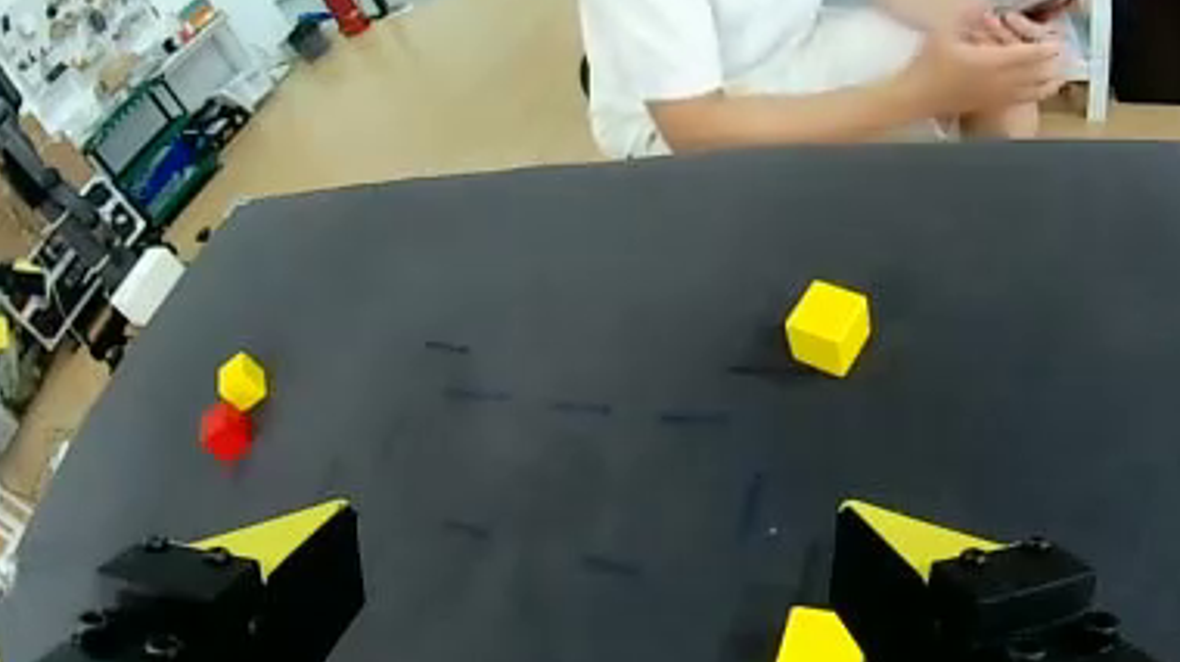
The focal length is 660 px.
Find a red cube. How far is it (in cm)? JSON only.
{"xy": [222, 430], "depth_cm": 42.8}
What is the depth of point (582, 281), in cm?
42.7
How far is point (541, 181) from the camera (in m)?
0.525
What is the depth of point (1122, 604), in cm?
17.8
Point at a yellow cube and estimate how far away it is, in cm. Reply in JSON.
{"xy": [830, 318], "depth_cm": 29.8}
